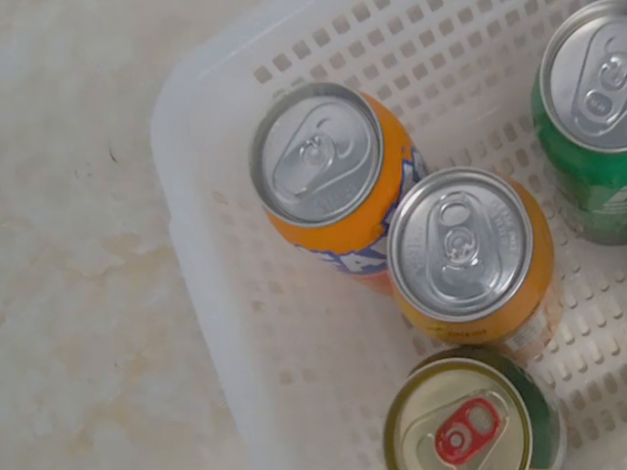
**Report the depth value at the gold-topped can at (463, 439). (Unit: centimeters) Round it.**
20

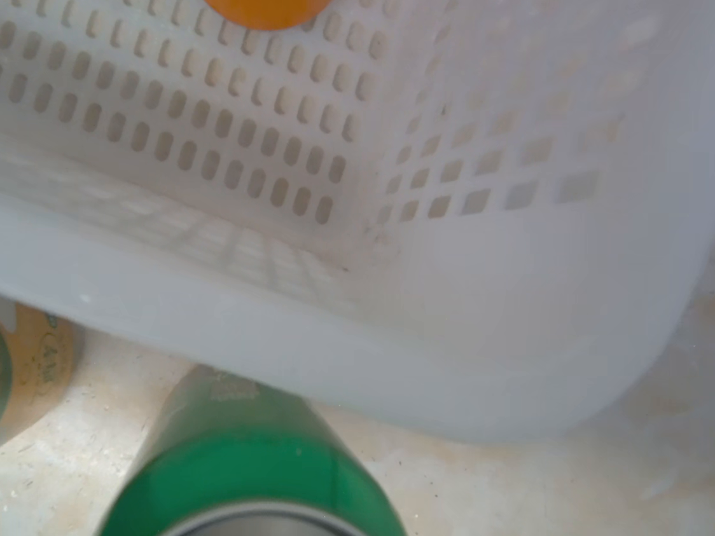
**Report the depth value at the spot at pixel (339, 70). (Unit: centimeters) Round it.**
18

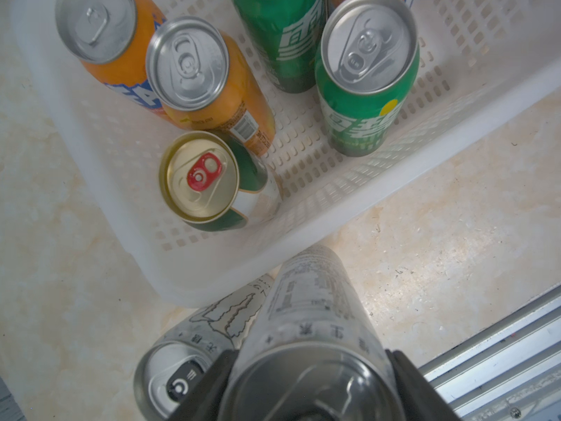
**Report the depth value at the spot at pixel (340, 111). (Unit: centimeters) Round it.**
15

